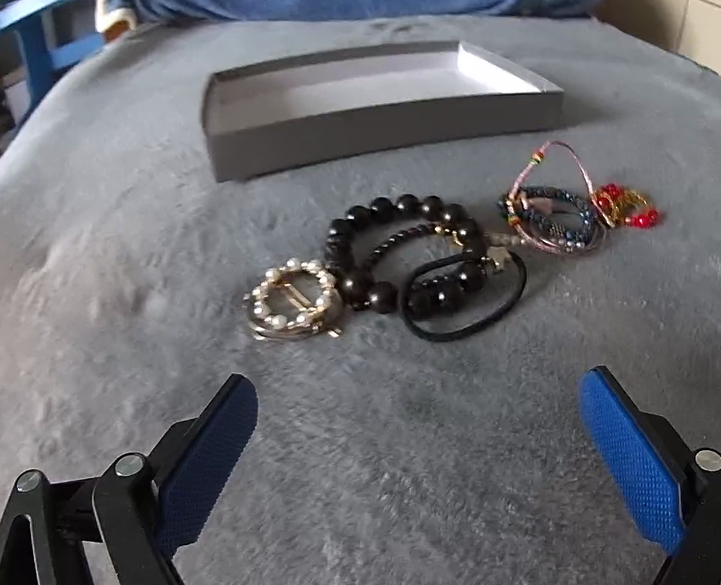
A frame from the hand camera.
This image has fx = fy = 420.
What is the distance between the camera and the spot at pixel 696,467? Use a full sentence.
From the lens, the spot at pixel 696,467 is about 5.7 centimetres away.
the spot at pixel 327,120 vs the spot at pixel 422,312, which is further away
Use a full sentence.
Of the pair the spot at pixel 327,120 and the spot at pixel 422,312, the one farther out is the spot at pixel 327,120.
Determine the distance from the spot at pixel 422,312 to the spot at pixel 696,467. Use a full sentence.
The straight-line distance between the spot at pixel 422,312 and the spot at pixel 696,467 is 13.1 centimetres.
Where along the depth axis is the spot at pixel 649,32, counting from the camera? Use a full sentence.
The spot at pixel 649,32 has a depth from the camera of 114.3 centimetres.
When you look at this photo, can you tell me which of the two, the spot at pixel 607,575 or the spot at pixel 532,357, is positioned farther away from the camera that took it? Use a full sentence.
Between the spot at pixel 532,357 and the spot at pixel 607,575, the one that lies farther from the camera is the spot at pixel 532,357.
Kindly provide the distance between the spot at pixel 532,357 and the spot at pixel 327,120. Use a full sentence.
The real-world distance between the spot at pixel 532,357 and the spot at pixel 327,120 is approximately 19.6 centimetres.
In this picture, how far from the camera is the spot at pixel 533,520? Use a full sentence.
The estimated depth of the spot at pixel 533,520 from the camera is 11.1 centimetres.
